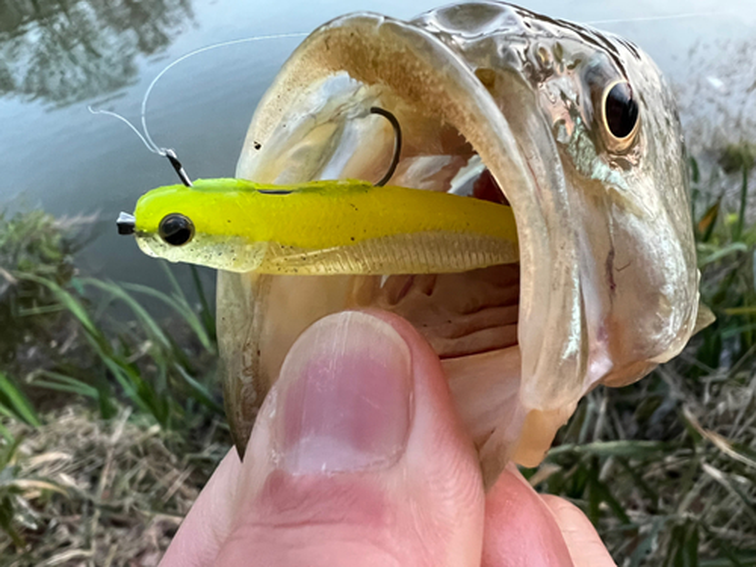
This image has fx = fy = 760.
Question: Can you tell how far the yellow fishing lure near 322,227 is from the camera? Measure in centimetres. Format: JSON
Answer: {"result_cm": 9.8}

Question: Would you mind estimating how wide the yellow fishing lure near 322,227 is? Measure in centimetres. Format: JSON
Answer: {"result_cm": 1.2}

